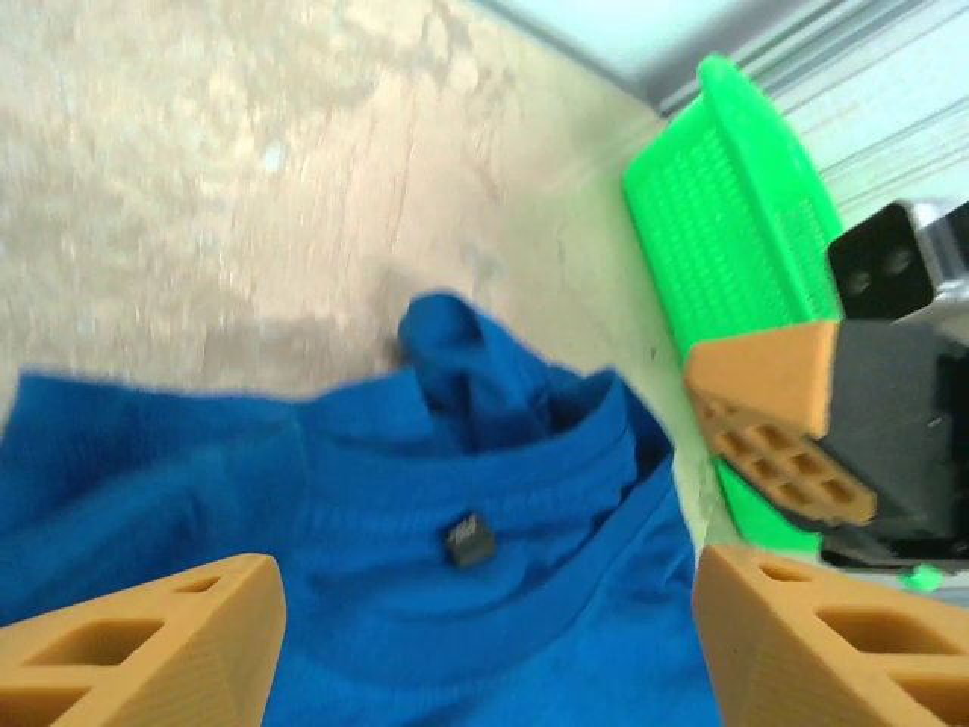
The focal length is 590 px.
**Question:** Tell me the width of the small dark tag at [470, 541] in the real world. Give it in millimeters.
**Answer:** 15 millimeters

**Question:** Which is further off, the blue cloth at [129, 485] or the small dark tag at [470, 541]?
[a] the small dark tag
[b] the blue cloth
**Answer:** [a] the small dark tag

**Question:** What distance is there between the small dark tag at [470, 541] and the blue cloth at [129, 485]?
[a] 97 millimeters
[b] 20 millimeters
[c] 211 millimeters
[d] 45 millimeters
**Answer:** [a] 97 millimeters

